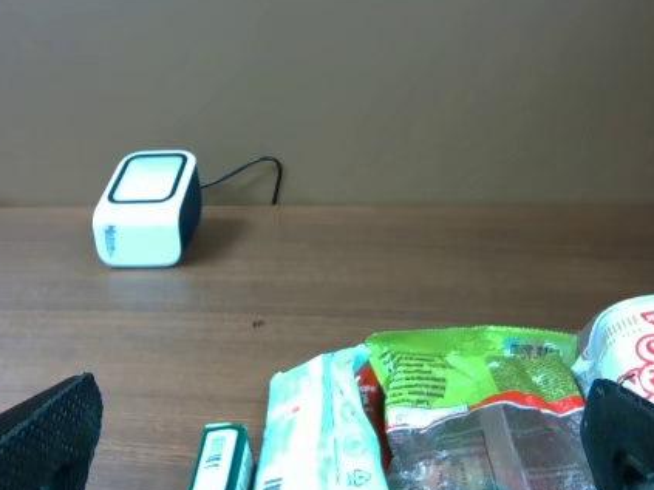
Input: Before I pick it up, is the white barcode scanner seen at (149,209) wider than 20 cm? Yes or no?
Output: no
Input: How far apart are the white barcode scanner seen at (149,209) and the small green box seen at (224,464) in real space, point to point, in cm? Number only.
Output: 30.3
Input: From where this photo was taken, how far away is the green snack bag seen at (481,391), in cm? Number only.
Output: 29.2
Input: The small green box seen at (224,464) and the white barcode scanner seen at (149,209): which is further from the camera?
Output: white barcode scanner
